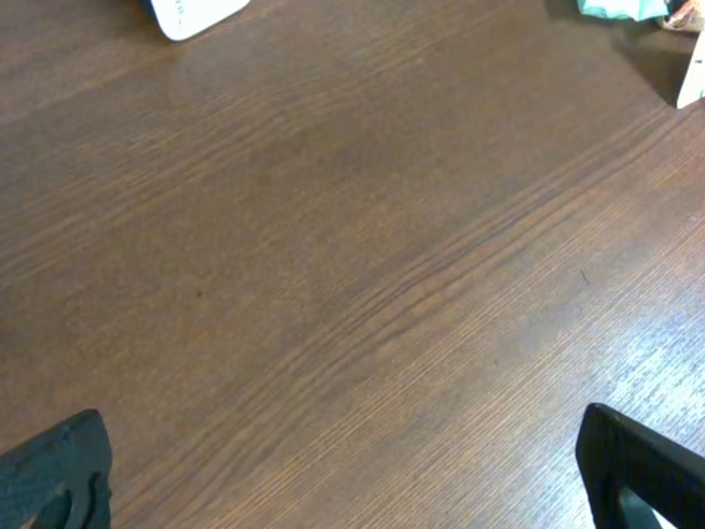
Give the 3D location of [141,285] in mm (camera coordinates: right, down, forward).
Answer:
(-129, 13, 290)

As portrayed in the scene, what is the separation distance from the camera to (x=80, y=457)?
0.084m

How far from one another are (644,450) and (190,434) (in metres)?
0.242

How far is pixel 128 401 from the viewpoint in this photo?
26.6 centimetres

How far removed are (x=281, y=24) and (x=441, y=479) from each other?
354 mm

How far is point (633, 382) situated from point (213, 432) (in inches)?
10.78

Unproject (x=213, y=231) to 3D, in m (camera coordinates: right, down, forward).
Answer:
(-0.091, -0.022, 0.310)

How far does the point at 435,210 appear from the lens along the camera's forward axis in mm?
344

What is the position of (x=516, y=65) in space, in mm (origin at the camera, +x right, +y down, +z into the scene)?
(141, -171, 410)

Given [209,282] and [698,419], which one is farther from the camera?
[698,419]

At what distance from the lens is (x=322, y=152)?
0.346 m

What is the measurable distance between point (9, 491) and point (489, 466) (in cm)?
27.0

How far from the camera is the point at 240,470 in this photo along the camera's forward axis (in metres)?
0.262

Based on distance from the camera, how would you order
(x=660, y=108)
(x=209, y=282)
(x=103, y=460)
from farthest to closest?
(x=660, y=108) > (x=209, y=282) > (x=103, y=460)

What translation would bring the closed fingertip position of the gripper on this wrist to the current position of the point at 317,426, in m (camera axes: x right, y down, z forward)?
(-0.018, 0.061, 0.183)

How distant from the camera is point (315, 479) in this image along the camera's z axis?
0.876 ft

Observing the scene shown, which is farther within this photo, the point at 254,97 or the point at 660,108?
the point at 660,108

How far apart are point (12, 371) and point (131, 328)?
2.58 inches

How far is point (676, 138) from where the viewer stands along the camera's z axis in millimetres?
410

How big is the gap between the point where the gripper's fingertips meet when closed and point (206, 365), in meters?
0.204

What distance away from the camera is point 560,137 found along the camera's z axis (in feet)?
1.273

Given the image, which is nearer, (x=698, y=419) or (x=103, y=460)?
(x=103, y=460)

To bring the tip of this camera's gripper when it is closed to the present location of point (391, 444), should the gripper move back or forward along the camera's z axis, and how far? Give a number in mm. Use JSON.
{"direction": "forward", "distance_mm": 186}

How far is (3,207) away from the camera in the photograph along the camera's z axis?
11.54 inches

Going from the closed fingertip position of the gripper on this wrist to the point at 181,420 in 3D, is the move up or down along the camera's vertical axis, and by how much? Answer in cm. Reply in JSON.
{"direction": "down", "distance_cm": 5.4}

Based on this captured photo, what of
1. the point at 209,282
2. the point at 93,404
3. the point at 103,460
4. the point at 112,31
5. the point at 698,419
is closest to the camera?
the point at 103,460

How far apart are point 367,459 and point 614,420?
0.693 feet
